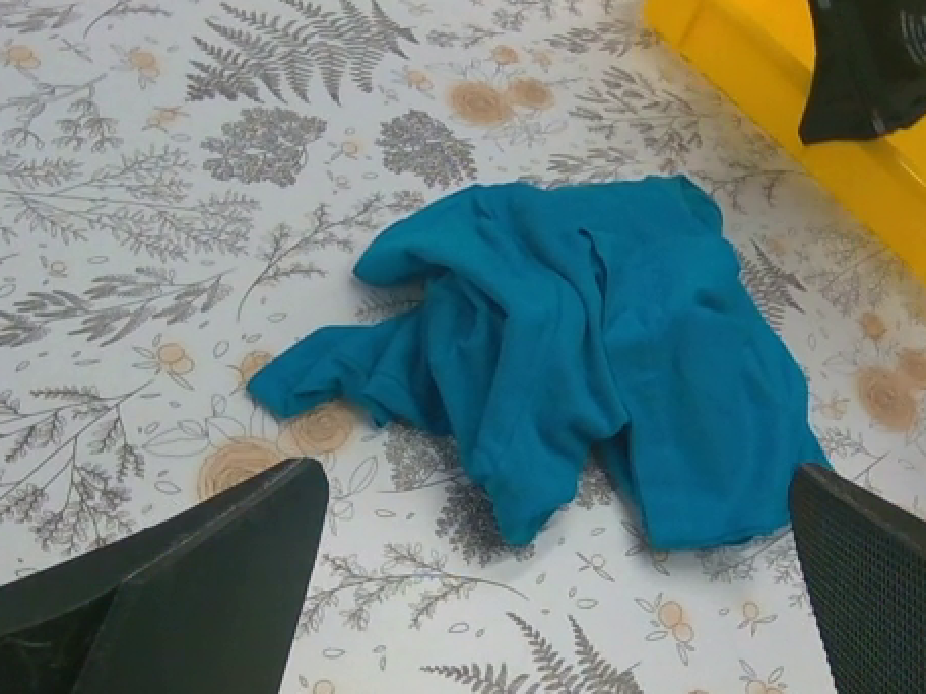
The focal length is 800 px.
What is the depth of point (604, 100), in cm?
54.7
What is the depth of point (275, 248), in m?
0.402
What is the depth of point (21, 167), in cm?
38.0
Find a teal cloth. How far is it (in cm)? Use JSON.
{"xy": [585, 321], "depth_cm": 35.9}
